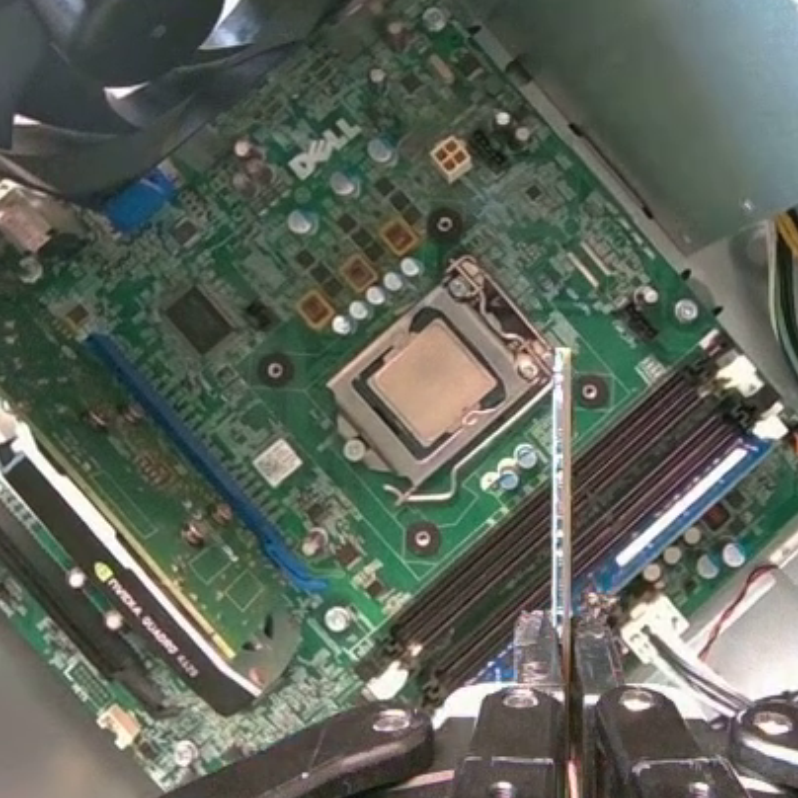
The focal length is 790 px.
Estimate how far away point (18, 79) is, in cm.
16.1
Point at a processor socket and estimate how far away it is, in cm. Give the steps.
Pixel: (463, 360)
Edges: (366, 443), (515, 310)
Size in pixels = √((515 - 366)² + (443 - 310)²) = 200 px
Actual size ≈ 6.6 cm
Distance from the camera = focal length · actual size / size in pixels = 790 · 6.6 / 200 = 26.1 cm
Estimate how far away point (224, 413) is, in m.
0.262
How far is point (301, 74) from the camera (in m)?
0.266
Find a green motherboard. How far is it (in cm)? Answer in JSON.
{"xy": [283, 378], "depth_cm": 26.2}
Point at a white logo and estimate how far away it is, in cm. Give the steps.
Pixel: (340, 137)
Edges: (295, 171), (353, 124)
Size in pixels = √((353 - 295)² + (171 - 124)²) = 75 px
Actual size ≈ 2.5 cm
Distance from the camera = focal length · actual size / size in pixels = 790 · 2.5 / 75 = 26.3 cm
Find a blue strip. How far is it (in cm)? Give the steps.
Pixel: (103, 348)
Edges: (91, 335), (316, 592)
Size in pixels = √((316 - 91)² + (592 - 335)²) = 342 px
Actual size ≈ 11.0 cm
Distance from the camera = focal length · actual size / size in pixels = 790 · 11.0 / 342 = 25.4 cm
